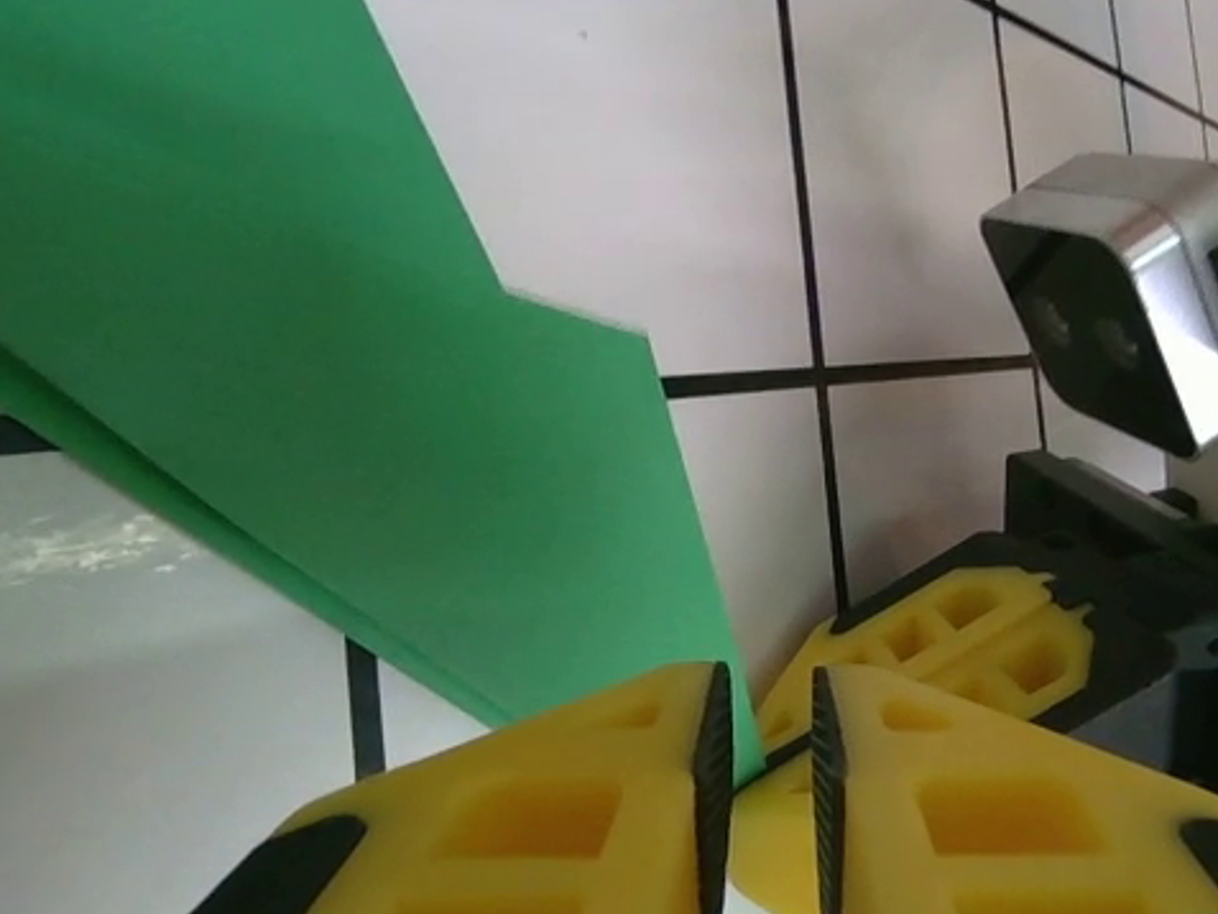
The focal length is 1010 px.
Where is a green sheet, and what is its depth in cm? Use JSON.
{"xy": [220, 279], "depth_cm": 11.4}
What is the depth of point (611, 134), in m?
0.165
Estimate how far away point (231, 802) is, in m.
0.109
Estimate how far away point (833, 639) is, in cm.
17.8
